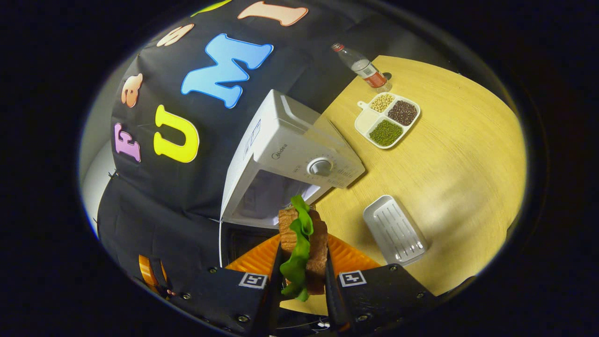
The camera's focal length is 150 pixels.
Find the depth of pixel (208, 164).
65.6 centimeters
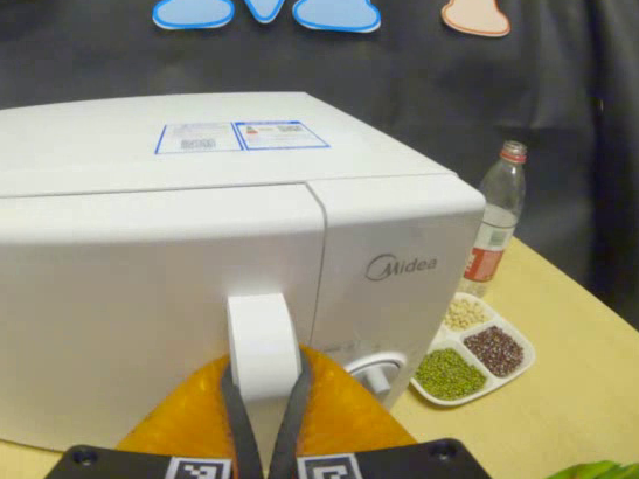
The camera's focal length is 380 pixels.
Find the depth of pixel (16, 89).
34.7 centimeters
